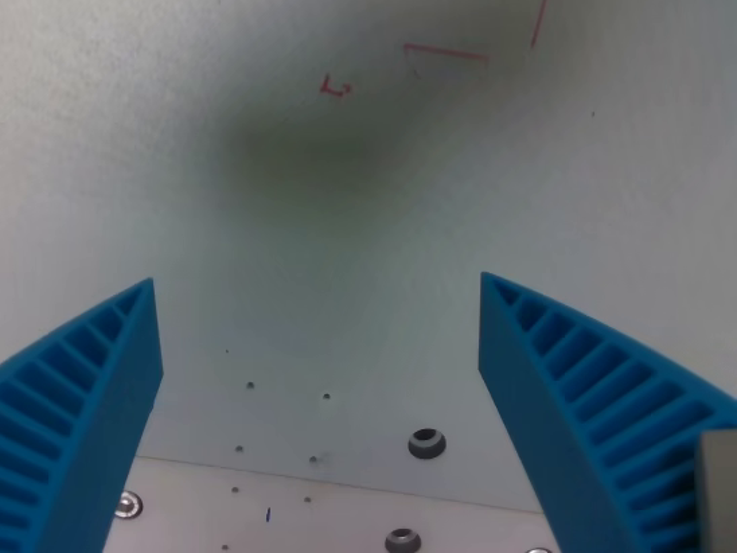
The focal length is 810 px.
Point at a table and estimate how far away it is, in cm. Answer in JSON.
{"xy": [78, 109], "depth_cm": 30.4}
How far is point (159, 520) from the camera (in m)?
0.385
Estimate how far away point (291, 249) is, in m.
0.331
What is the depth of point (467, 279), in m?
0.338
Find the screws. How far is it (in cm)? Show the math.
Position in the image: (427, 444)
Opposite edges: (408, 444), (445, 444)
Size in pixels = 445 − 408 = 37 px
True size ≈ 1.7 cm
Depth = focal length × true size / size in pixels = 810 × 1.7 / 37 = 37.2 cm
